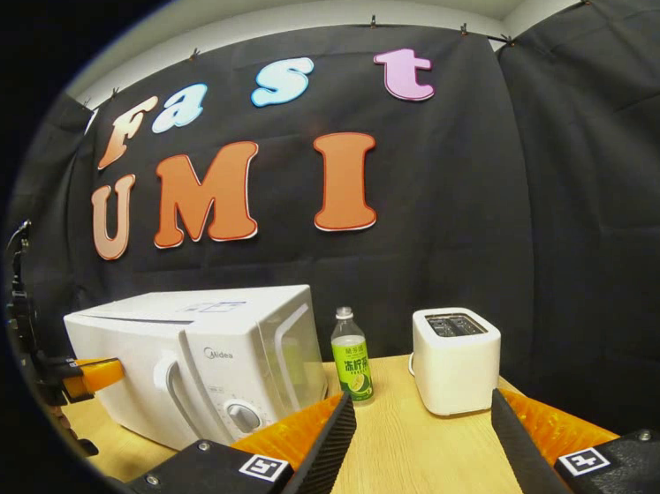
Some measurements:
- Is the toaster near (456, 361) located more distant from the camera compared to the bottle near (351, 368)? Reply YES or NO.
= NO.
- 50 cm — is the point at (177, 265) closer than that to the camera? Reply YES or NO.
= NO.
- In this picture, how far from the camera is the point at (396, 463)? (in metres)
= 0.252
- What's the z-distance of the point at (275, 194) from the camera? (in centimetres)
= 73.4
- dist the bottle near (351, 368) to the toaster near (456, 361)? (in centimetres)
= 18.4
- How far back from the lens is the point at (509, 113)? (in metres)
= 0.705
